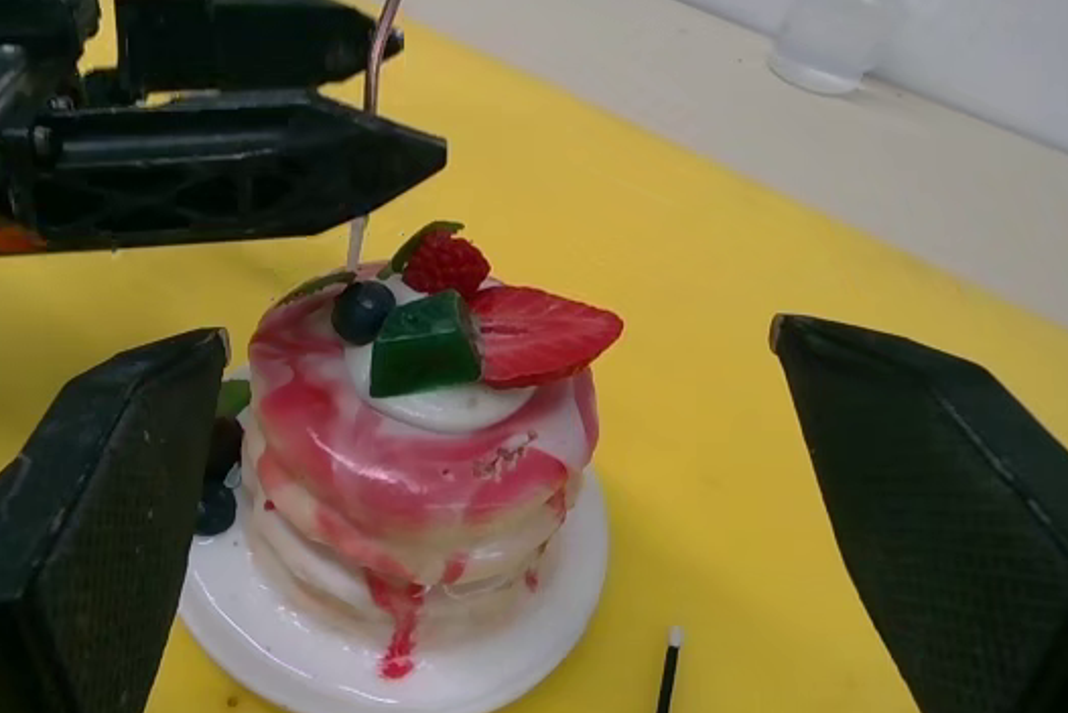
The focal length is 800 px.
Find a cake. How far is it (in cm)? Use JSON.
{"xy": [421, 421], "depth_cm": 16.4}
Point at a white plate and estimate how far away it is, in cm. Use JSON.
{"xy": [299, 663], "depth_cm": 18.1}
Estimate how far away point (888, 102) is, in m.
0.580
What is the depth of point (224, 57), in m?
0.196
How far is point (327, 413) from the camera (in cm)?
16.7
